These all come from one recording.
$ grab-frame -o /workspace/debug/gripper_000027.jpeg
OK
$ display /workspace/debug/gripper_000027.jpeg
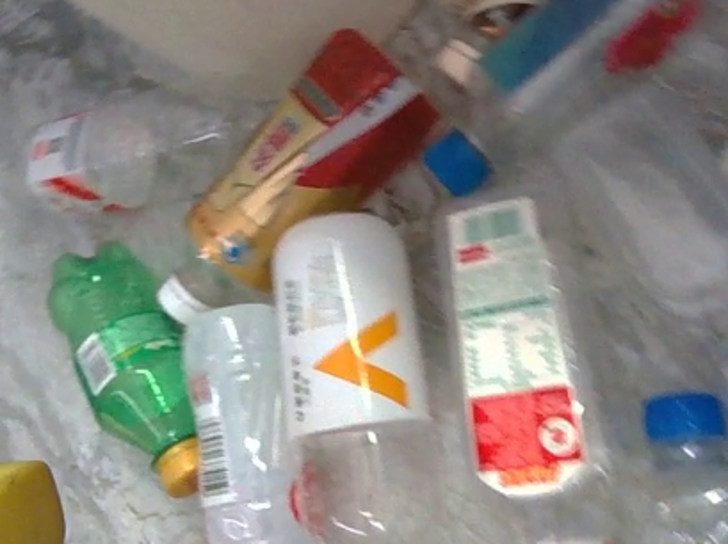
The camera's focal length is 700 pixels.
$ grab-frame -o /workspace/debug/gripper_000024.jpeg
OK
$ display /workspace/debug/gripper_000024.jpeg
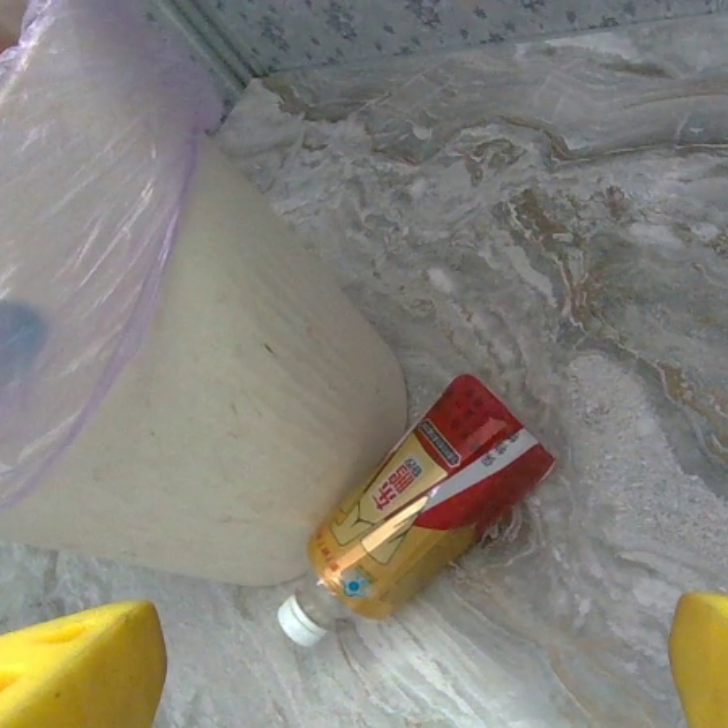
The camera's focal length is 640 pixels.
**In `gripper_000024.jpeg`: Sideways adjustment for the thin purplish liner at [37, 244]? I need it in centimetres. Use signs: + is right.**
-12.1

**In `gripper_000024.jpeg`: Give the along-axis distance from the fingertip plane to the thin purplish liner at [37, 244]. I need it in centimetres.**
13.5

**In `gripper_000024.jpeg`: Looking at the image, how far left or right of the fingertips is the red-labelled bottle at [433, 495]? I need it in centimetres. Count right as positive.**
+1.2

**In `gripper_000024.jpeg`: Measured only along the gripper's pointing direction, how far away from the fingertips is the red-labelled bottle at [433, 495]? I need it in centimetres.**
20.9

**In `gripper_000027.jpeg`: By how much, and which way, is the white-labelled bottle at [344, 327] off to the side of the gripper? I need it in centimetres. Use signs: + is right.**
-2.3

